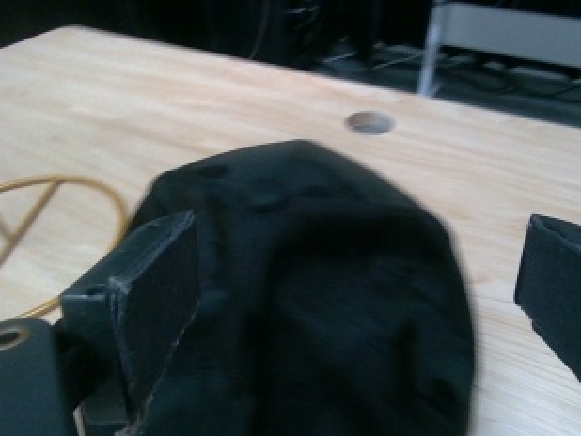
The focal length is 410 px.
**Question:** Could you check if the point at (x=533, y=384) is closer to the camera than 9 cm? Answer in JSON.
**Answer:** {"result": false}

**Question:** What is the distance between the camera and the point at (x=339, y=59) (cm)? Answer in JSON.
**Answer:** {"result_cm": 209.7}

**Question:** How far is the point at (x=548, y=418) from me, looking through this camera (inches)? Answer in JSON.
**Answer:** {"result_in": 8.1}

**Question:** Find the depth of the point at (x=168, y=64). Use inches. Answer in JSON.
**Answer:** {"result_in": 22.2}

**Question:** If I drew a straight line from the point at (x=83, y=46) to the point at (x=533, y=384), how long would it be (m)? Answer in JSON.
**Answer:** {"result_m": 0.686}

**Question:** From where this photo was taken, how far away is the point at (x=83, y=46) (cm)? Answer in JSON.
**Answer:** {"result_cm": 61.7}

